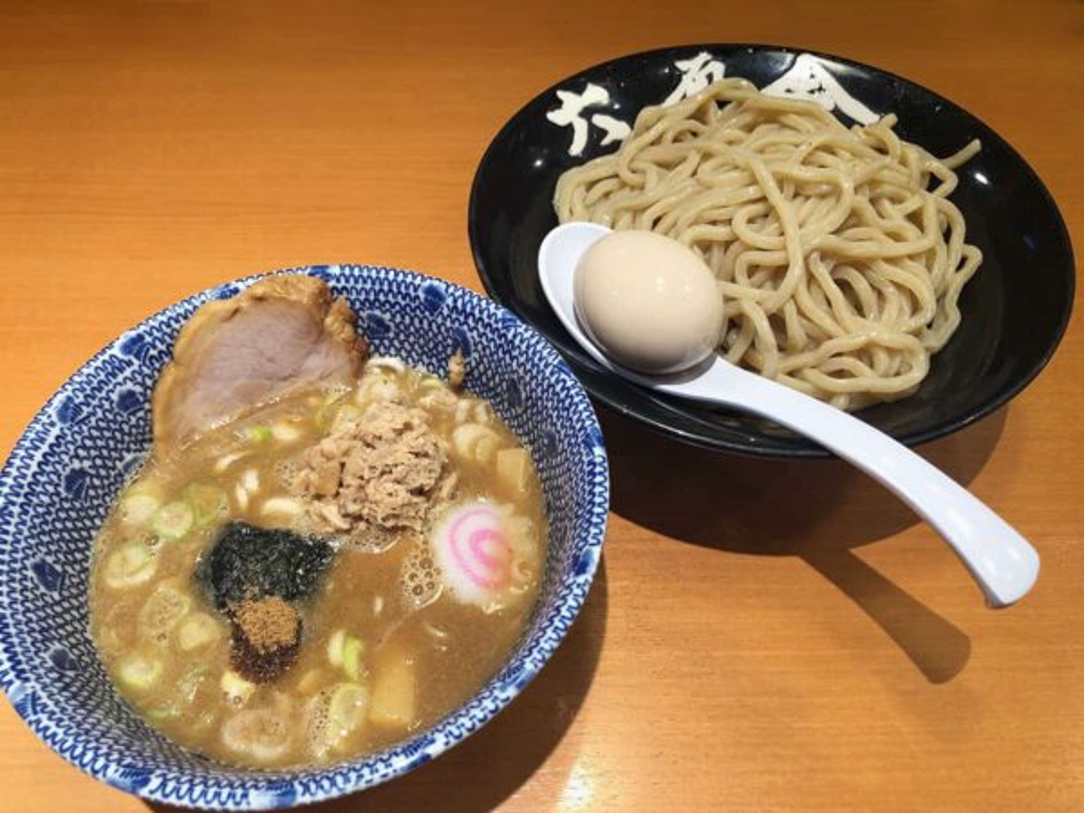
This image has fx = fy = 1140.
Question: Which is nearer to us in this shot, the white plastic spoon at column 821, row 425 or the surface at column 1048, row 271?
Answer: the white plastic spoon at column 821, row 425

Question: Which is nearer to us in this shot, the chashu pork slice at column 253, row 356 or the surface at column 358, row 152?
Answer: the chashu pork slice at column 253, row 356

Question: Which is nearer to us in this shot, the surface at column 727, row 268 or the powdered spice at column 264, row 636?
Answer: the powdered spice at column 264, row 636

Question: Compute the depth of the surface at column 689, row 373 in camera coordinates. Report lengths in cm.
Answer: around 40.1 cm

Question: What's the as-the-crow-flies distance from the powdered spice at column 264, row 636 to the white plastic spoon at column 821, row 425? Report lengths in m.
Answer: around 0.182 m

